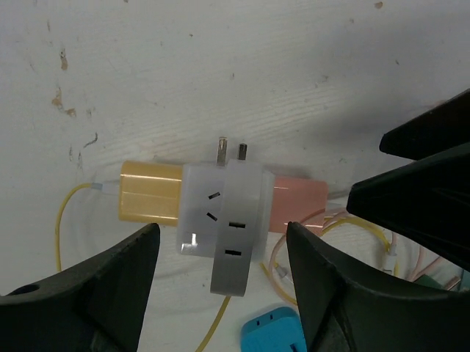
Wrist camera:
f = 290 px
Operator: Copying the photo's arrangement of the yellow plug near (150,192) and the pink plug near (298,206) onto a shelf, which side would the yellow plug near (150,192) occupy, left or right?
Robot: left
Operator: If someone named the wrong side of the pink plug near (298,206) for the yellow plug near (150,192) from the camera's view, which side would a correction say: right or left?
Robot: left
